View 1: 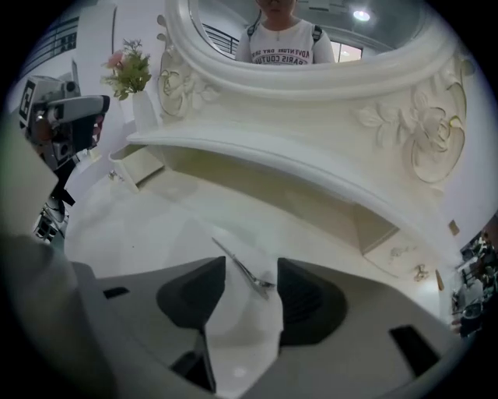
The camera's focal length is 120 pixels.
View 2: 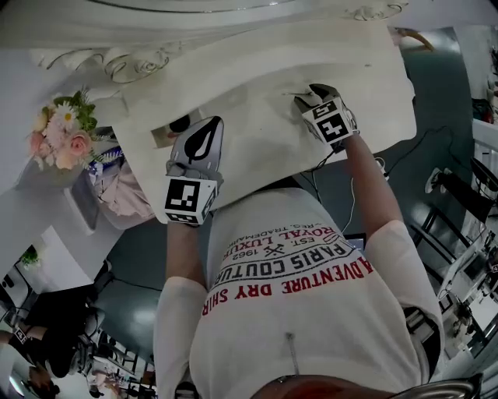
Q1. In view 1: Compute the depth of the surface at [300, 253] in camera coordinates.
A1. The depth is 0.125 m.

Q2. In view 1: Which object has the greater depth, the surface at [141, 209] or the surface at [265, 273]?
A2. It's the surface at [141, 209].

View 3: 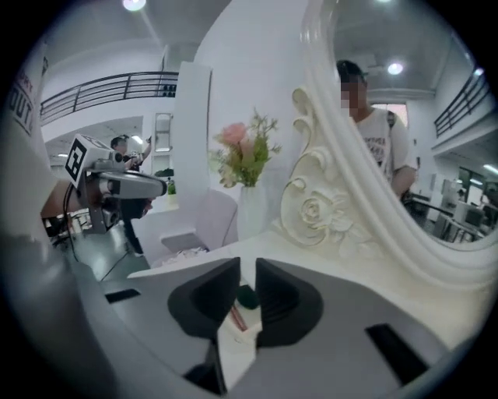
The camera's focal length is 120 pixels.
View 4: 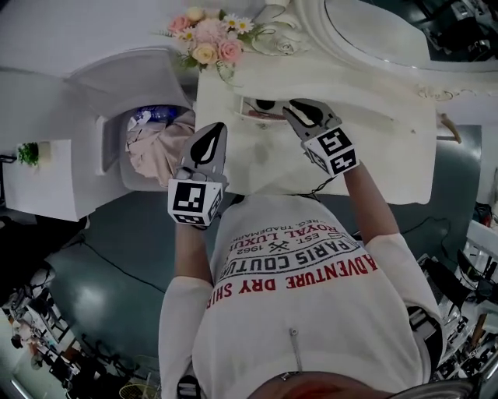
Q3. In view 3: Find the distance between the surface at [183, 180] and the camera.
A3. Depth: 0.757 m.

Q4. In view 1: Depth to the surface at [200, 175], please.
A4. Estimated at 0.222 m.

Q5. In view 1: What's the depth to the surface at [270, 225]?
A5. Approximately 0.152 m.

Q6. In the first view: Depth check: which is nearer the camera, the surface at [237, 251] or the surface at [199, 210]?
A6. The surface at [237, 251] is nearer the lens.

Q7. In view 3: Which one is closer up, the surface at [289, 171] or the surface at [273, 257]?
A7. That would be the surface at [273, 257].

